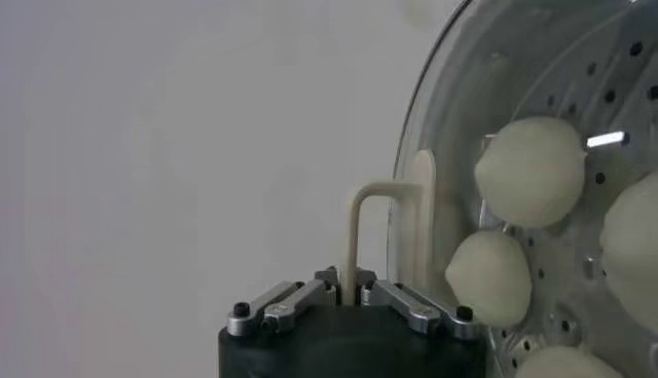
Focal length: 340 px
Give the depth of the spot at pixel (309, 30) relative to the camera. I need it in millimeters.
529
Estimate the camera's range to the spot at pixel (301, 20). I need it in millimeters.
530
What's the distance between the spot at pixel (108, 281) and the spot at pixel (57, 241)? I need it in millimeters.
94
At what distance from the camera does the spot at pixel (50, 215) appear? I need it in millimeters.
497
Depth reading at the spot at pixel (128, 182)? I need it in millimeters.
512
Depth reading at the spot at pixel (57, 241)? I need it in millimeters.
498
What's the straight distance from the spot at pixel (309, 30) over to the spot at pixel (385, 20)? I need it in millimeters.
123
